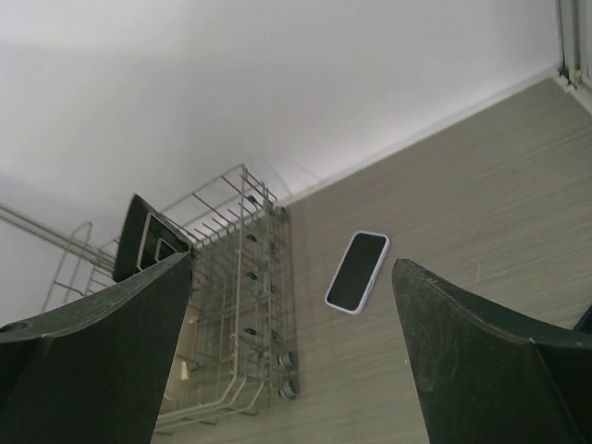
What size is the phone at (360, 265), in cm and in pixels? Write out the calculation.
Actual size: about 15.2 cm
Opposite edges: (341, 310), (374, 232)
Apparent size = sqrt((374 - 341)^2 + (310 - 232)^2) = 85 px
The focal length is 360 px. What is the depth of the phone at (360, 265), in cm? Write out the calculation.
Distance = focal length * actual size / apparent size = 360 * 15.2 / 85 = 64.4 cm
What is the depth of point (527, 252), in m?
0.51
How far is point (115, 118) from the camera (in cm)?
68.8
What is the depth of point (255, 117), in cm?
70.4
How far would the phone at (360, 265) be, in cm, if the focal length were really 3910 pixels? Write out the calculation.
Distance = focal length * actual size / apparent size = 3910 * 15.2 / 85 = 699.2 cm
